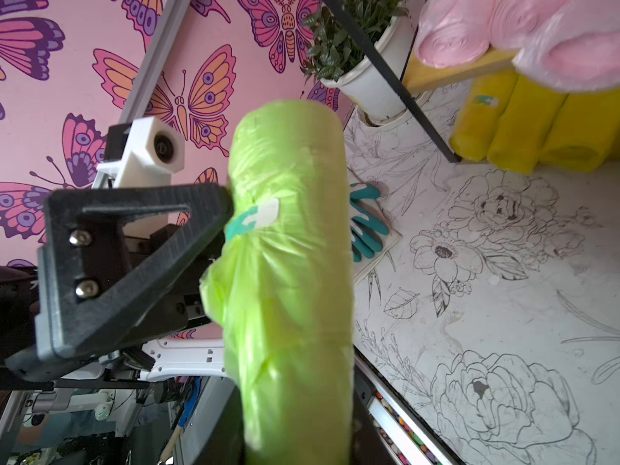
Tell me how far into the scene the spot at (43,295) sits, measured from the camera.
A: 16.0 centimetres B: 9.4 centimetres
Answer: B
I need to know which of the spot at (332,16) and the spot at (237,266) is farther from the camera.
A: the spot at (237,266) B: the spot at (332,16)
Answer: B
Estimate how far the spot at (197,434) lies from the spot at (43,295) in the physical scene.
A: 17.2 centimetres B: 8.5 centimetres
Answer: B
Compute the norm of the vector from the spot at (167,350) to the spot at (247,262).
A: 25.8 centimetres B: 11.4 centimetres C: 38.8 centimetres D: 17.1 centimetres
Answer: C
